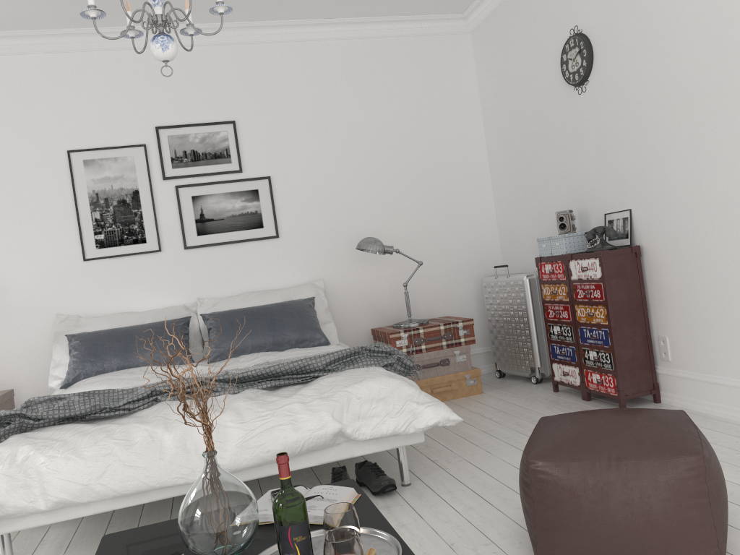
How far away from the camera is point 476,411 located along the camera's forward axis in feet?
13.7

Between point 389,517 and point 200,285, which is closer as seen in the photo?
point 389,517

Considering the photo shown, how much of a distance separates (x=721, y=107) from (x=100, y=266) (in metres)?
4.08

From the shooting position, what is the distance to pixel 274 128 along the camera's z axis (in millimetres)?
5047

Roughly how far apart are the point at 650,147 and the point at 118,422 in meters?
3.10

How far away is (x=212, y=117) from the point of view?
16.2ft

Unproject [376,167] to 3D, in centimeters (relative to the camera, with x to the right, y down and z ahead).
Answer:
(5, -90, 525)

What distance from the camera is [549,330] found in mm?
4364

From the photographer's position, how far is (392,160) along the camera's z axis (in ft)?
17.3

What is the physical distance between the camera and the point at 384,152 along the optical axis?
17.3 feet

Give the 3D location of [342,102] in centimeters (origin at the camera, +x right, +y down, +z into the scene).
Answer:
(-22, -142, 519)

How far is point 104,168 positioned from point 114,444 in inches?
109

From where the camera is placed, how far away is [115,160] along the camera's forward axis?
4.74m

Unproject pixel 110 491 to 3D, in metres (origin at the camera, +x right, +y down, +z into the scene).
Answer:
(-1.00, 0.83, 2.48)

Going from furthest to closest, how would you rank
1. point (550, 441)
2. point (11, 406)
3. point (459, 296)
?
point (459, 296)
point (11, 406)
point (550, 441)

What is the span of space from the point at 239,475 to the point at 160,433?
0.37 meters

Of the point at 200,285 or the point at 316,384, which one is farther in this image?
the point at 200,285

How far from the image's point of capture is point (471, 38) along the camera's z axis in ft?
18.0

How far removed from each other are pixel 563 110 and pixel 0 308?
13.6ft

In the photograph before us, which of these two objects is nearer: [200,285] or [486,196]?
[200,285]

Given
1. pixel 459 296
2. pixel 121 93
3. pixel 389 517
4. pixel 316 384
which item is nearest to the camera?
pixel 389 517

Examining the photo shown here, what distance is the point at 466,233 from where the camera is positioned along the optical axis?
544cm

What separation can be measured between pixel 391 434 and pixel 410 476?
47 cm
